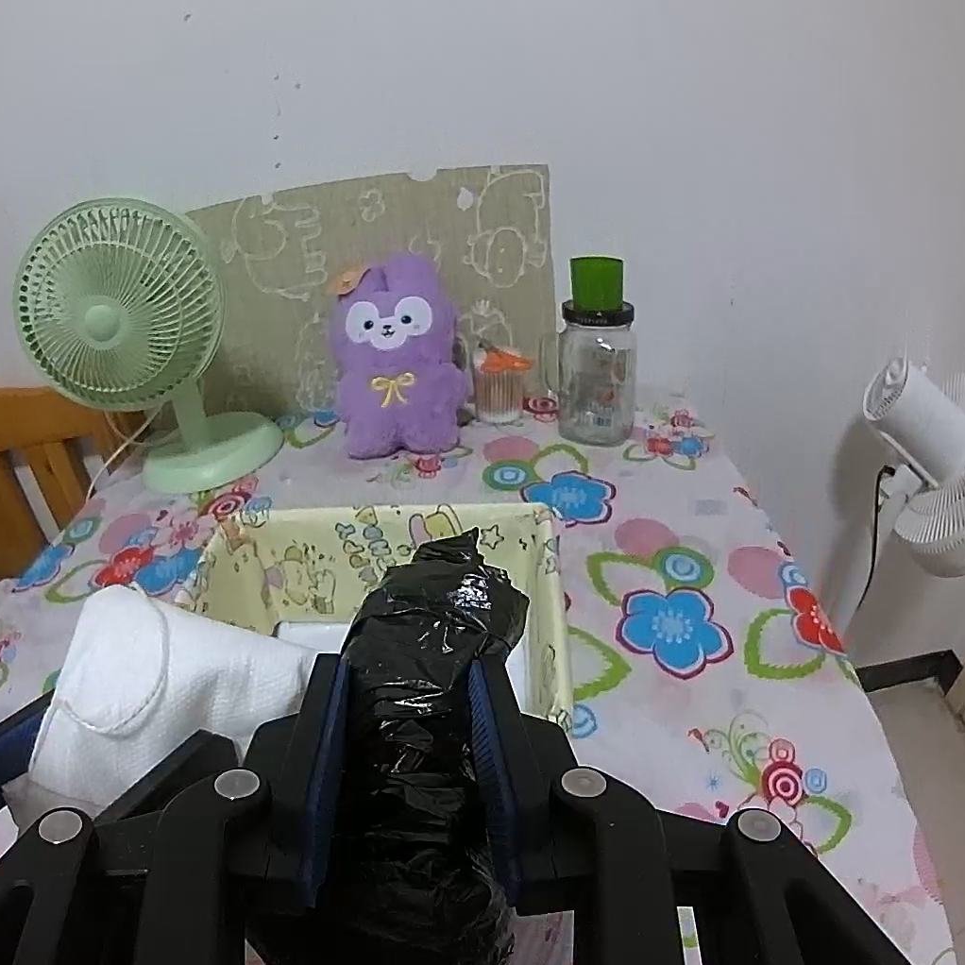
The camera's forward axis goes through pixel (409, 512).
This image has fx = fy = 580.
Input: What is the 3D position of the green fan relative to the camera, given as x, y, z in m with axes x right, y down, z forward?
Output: [-0.254, -0.198, 0.434]
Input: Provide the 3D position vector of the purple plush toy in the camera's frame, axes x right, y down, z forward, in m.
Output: [-0.003, -0.136, 0.565]
